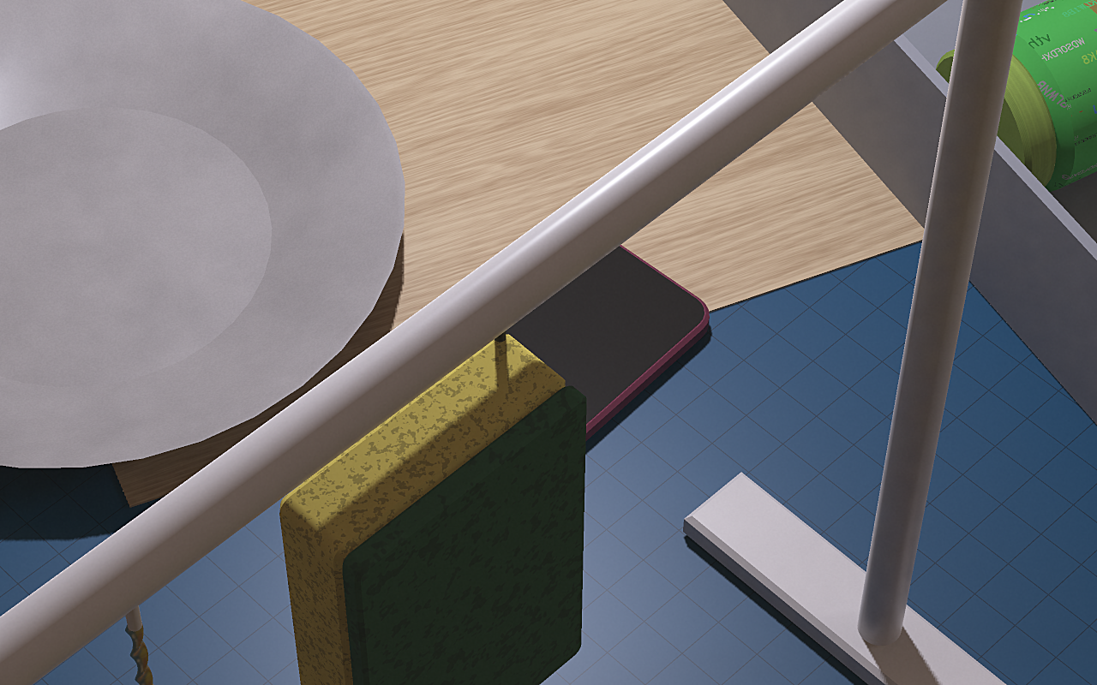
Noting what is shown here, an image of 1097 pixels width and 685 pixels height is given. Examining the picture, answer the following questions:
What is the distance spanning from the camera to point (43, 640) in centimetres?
59.0

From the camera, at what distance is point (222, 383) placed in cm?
105.8

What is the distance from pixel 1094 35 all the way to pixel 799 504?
0.217 meters

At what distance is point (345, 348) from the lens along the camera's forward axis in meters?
1.085

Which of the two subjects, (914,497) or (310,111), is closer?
(914,497)

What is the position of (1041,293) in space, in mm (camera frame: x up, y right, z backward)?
(18, 183, -1062)

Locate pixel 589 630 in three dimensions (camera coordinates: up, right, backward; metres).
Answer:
(-0.102, 0.014, -1.009)

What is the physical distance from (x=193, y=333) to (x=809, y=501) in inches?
9.49

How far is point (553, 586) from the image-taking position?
0.707m

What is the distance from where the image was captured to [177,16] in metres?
1.166

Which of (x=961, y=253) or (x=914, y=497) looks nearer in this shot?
(x=961, y=253)

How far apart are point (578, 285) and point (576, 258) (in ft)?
1.435

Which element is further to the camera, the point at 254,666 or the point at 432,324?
the point at 254,666

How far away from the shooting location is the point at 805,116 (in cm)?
116.2

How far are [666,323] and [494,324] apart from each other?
441 millimetres

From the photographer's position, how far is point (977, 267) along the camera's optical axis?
3.604 ft

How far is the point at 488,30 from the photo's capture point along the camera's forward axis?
119.1 cm
